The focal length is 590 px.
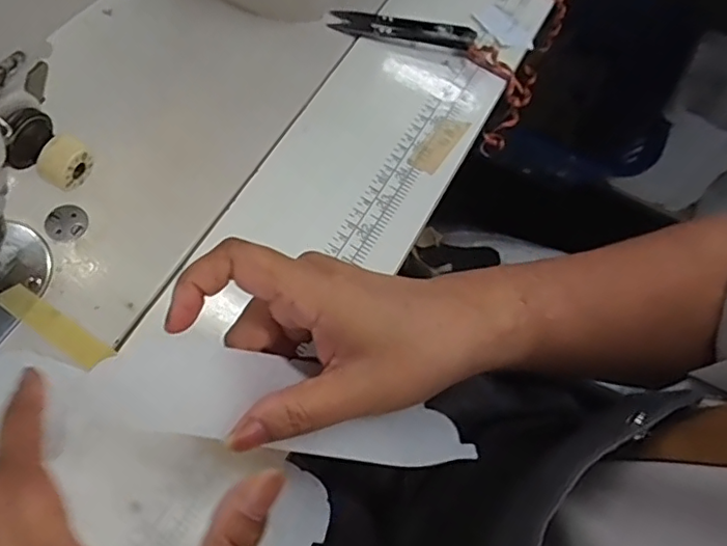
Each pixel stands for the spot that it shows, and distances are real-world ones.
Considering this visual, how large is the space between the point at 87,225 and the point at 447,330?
0.215 m

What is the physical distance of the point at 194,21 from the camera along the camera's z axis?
1.359 feet

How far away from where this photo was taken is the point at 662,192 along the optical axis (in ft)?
3.302

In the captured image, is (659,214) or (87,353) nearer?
(87,353)

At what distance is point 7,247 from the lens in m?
0.309

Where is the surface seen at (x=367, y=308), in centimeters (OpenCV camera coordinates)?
(0.0, 1.5, 25.2)

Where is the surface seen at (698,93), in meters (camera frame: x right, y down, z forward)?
(0.452, -0.249, 0.896)

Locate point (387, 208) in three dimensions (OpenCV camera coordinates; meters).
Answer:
(0.012, -0.041, 0.376)

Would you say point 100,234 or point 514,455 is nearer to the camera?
point 100,234

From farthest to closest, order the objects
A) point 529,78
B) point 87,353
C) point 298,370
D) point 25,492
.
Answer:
point 529,78 → point 87,353 → point 298,370 → point 25,492

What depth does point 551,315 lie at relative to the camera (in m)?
0.296

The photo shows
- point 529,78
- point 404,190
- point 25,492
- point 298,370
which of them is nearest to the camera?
point 25,492

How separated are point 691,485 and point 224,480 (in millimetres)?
195

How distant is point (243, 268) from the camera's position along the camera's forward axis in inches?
9.57

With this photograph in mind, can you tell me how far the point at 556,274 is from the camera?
1.042ft

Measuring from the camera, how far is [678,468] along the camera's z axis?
0.805ft

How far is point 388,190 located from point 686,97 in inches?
26.98

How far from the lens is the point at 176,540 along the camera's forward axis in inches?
10.84

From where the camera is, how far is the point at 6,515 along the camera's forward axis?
176 millimetres

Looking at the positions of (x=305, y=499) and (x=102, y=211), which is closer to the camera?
(x=305, y=499)

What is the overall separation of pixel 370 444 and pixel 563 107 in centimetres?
91.3

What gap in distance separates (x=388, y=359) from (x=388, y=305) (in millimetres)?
23

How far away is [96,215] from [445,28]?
278 mm
